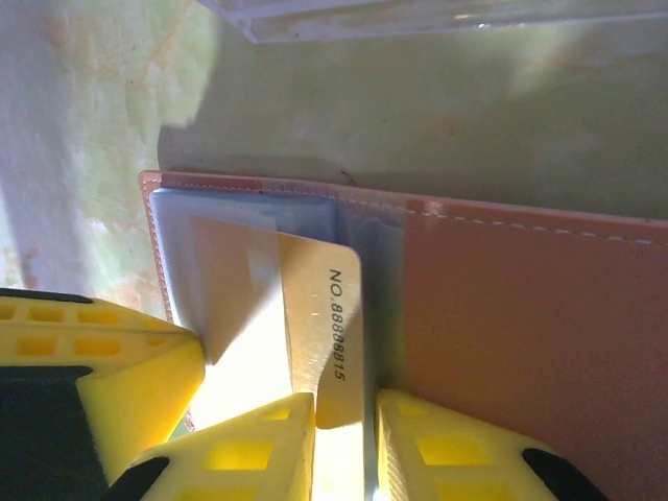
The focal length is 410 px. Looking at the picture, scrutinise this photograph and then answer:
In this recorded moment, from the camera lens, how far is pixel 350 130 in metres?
0.083

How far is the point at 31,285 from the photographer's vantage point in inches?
12.19

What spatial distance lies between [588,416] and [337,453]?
0.055 meters

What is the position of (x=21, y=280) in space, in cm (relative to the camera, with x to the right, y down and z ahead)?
(-25.9, 2.4, 33.0)

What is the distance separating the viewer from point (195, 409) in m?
0.139

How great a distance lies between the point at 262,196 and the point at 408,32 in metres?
0.047

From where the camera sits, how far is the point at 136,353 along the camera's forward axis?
0.329 ft

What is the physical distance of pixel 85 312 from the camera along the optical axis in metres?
0.115

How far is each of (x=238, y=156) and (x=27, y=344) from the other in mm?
67

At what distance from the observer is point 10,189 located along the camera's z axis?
0.877 ft

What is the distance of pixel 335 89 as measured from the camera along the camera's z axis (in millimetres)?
82

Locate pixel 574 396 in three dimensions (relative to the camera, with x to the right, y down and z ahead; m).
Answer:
(0.039, 0.024, 0.066)

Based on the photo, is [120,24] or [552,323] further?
[120,24]

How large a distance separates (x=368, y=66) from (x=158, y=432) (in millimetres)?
100

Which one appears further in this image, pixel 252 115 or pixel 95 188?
pixel 95 188

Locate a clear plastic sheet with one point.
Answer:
(438,16)

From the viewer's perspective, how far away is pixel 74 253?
0.718 feet

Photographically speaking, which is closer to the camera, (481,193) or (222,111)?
(481,193)
